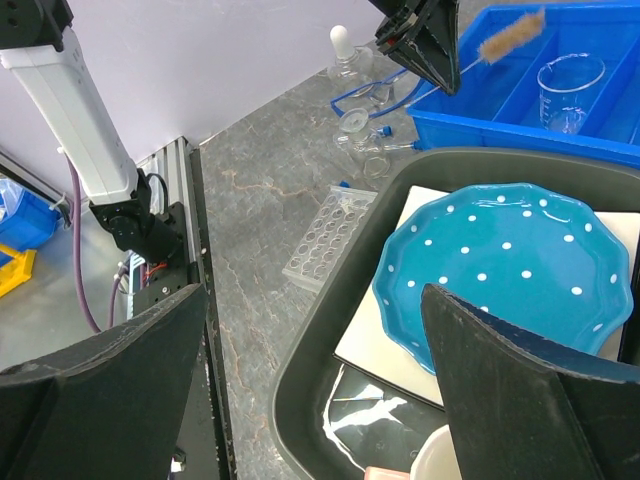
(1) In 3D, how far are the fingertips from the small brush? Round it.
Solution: about 45 cm
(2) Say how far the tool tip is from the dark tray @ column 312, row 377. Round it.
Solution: about 26 cm
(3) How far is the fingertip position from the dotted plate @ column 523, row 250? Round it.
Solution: about 26 cm
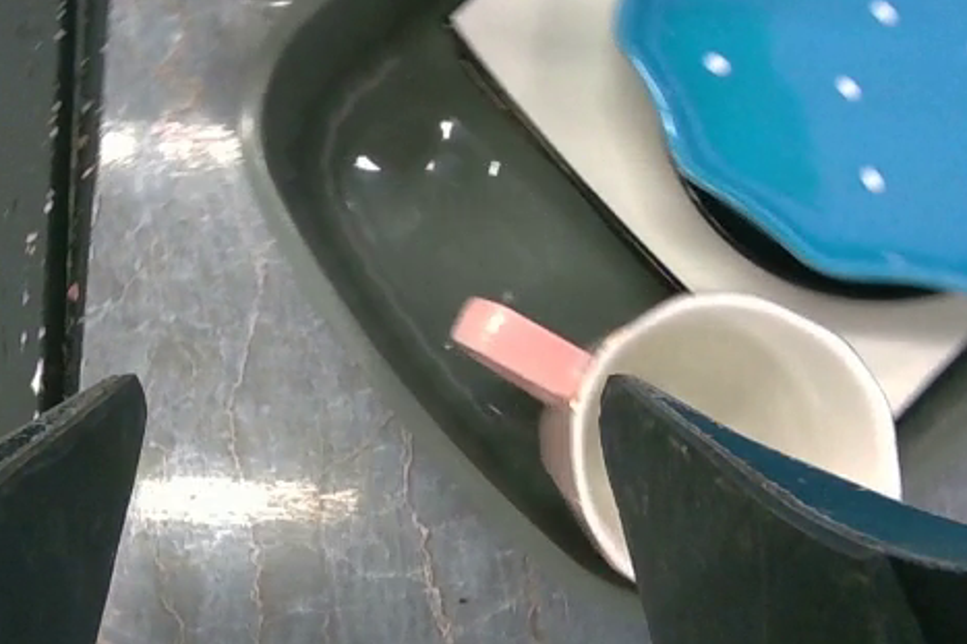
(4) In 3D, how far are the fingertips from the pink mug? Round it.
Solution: about 13 cm
